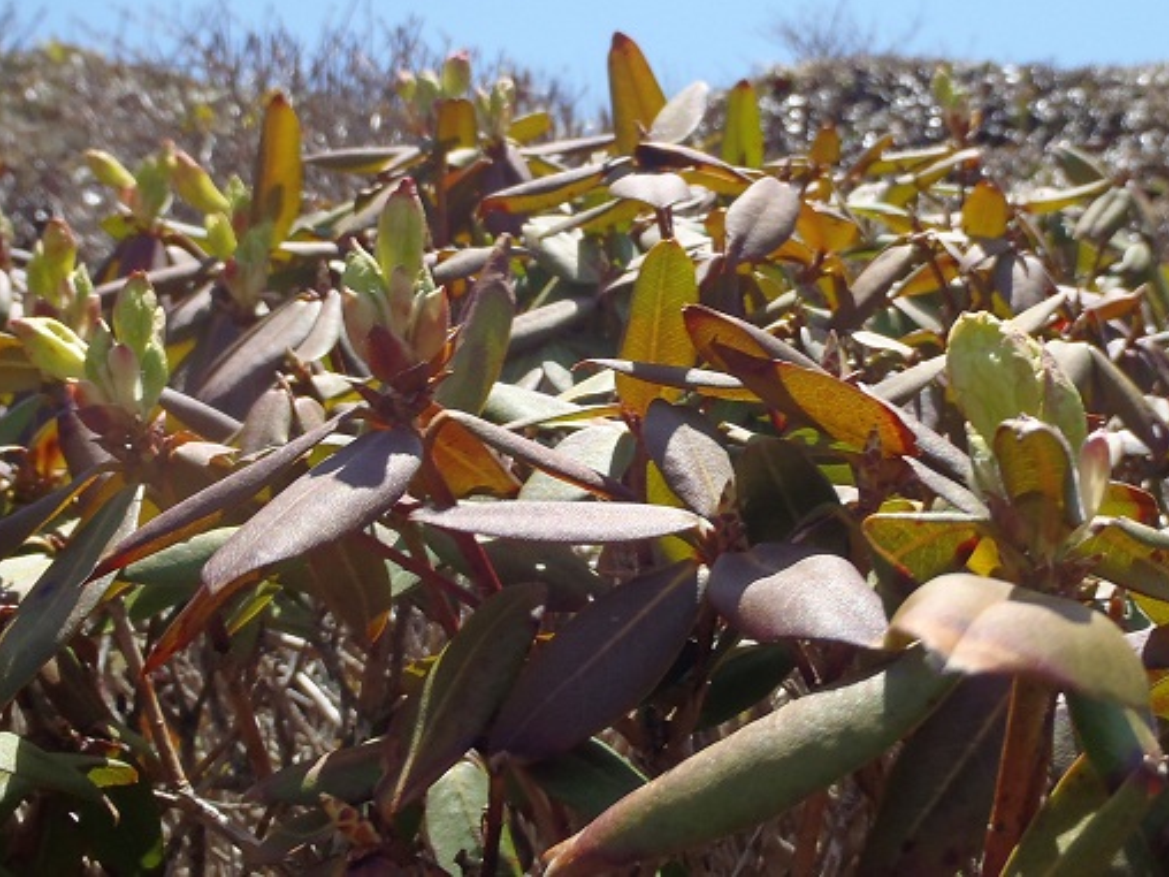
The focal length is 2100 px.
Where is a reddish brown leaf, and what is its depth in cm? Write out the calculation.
Position in the image: (797, 595)
Edge pixels: (709, 576), (884, 615)
Apparent size = sqrt((884 - 709)^2 + (615 - 576)^2) = 179 px
Physical size: about 4.0 cm
Depth = focal length * physical size / apparent size = 2100 * 4.0 / 179 = 46.9 cm
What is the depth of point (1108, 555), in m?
0.499
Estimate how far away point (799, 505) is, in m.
0.542
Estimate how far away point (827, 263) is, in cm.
82.6
